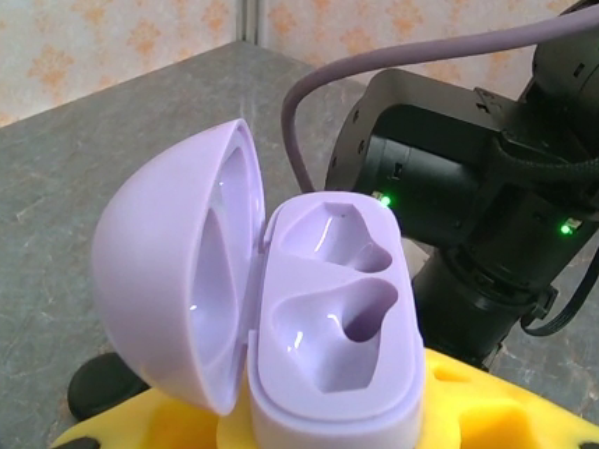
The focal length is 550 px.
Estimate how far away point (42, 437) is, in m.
0.327
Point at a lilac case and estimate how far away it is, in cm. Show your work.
Position in the image: (207, 290)
Edges: (133, 176), (418, 430)
Apparent span = sqrt((418 - 133)^2 + (430 - 176)^2) = 382 px
Actual span ≈ 4.3 cm
Depth = focal length * actual span / apparent span = 550 * 4.3 / 382 = 6.2 cm
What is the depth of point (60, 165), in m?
0.556
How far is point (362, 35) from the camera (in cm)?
82.2
